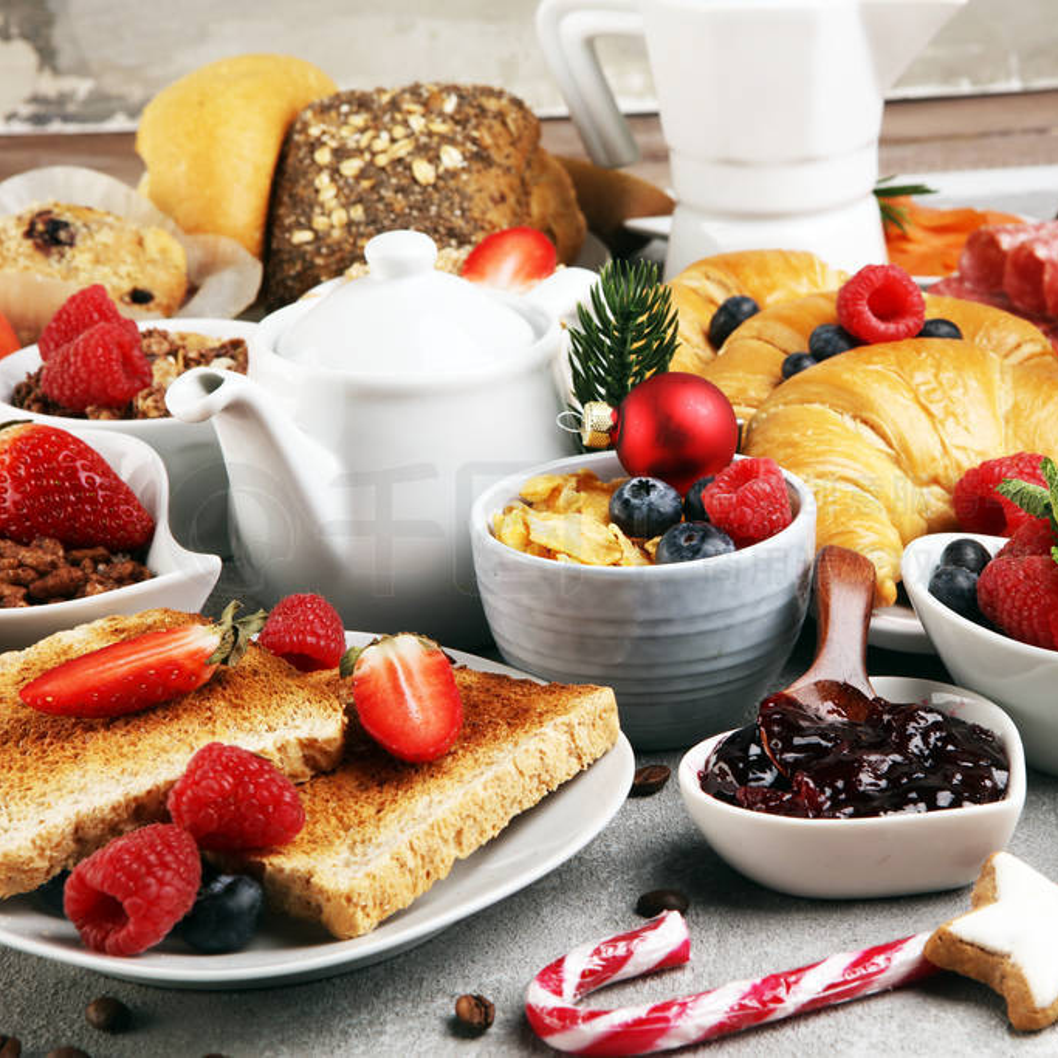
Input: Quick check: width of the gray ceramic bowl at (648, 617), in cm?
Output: 10.4 cm or so.
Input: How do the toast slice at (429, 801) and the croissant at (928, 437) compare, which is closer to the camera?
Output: The toast slice is closer.
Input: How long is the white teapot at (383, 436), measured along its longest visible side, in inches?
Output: Probably 6.1 in.
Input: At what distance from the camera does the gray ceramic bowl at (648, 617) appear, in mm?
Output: The camera is 773 mm from the gray ceramic bowl at (648, 617).
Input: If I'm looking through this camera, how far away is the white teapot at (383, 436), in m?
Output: 0.820 m or so.
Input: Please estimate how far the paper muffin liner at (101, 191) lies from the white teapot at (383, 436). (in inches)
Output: About 17.3 in apart.
